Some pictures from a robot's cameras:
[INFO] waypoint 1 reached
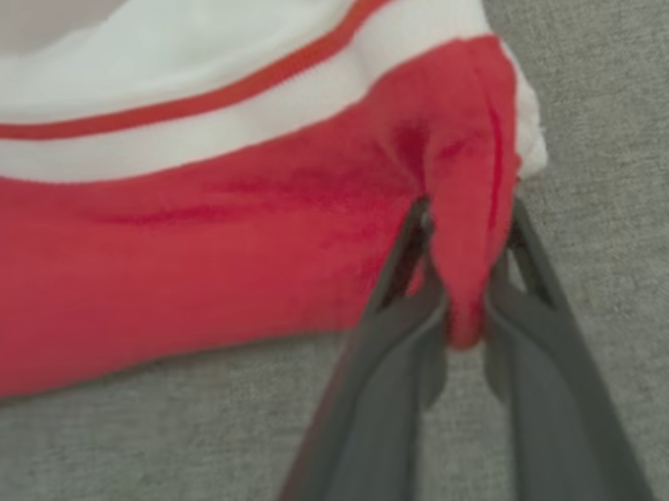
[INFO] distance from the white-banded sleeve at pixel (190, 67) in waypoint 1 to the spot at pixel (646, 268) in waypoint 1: 112 mm
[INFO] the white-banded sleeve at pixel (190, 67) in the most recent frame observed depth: 152 mm
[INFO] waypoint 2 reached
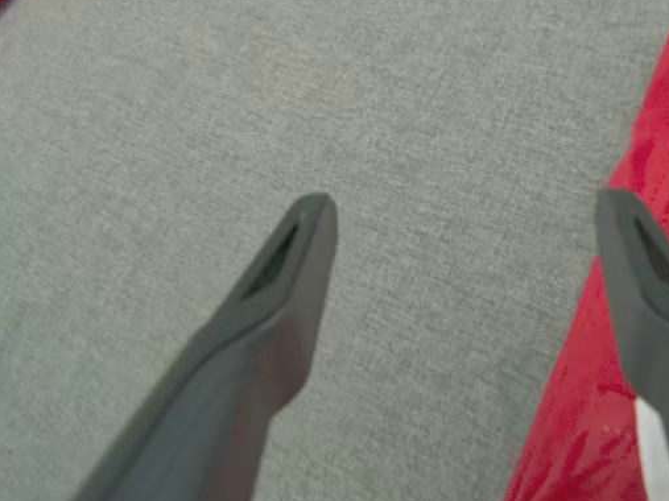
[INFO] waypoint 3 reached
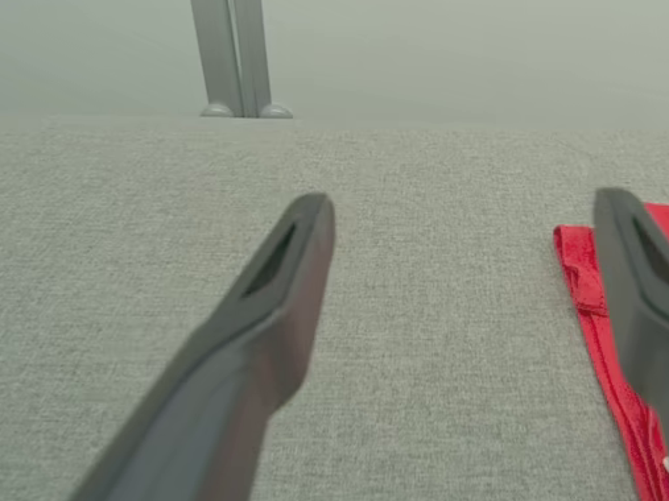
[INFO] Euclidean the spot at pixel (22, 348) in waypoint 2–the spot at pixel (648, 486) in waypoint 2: 226 mm
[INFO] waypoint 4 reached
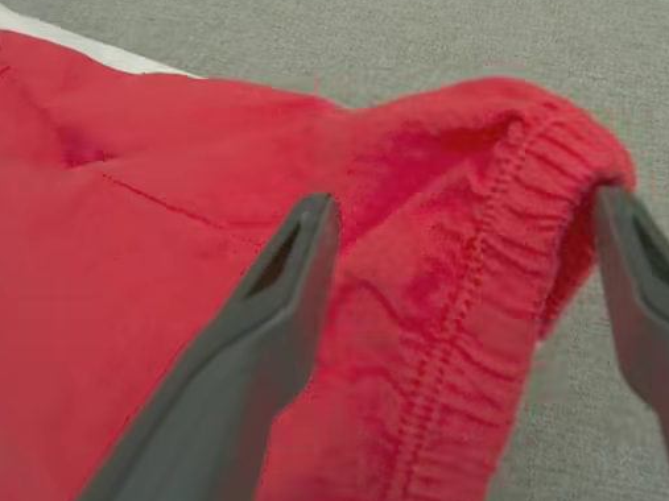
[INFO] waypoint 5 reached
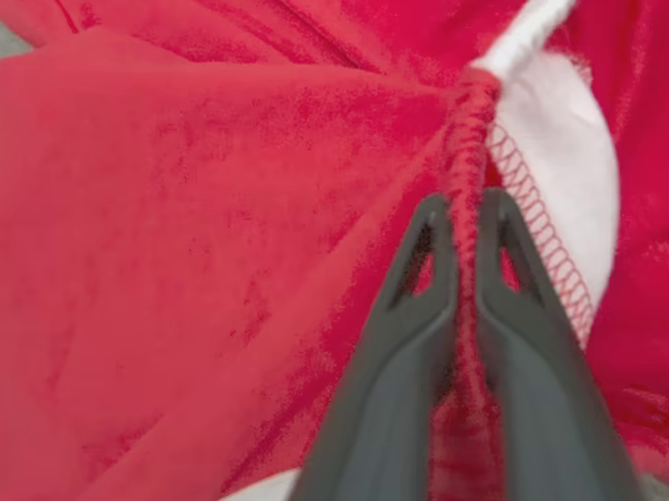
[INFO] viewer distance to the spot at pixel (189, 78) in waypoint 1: 151 mm
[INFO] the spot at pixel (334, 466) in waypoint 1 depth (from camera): 66 mm
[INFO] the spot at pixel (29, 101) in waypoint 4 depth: 282 mm
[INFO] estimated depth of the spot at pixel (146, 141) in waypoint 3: 440 mm
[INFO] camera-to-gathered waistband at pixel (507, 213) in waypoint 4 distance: 113 mm
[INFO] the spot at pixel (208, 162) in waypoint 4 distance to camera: 203 mm
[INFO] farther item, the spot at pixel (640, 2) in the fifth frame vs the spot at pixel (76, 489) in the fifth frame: The spot at pixel (76, 489) in the fifth frame
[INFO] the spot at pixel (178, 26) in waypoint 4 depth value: 309 mm
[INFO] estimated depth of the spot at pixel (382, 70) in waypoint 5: 170 mm
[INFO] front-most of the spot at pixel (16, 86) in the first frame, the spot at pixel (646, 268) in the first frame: The spot at pixel (646, 268) in the first frame
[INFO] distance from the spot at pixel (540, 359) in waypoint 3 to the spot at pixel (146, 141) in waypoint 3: 292 mm
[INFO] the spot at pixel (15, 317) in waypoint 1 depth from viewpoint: 157 mm
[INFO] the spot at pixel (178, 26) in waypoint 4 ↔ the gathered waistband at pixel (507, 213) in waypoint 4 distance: 243 mm
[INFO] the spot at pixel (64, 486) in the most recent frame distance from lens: 175 mm
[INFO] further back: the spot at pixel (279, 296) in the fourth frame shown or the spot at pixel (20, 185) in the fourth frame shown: The spot at pixel (20, 185) in the fourth frame shown
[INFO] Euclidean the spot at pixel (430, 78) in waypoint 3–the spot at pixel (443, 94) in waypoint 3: 25 mm
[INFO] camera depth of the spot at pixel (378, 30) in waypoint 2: 216 mm
